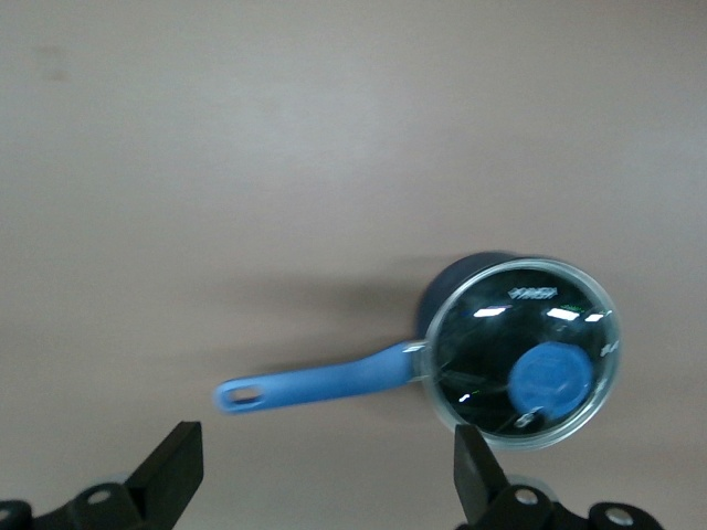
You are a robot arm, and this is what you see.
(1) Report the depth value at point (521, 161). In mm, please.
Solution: 425 mm
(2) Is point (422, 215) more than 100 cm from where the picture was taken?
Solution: no
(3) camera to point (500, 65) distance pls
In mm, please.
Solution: 410 mm
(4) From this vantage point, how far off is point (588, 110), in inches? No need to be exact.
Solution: 17 in
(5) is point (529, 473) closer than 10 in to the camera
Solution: no
